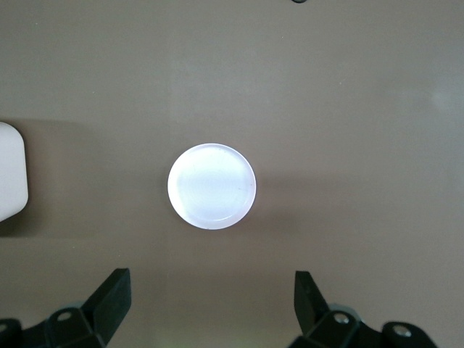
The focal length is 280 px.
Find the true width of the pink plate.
I'd estimate 18.6 cm.
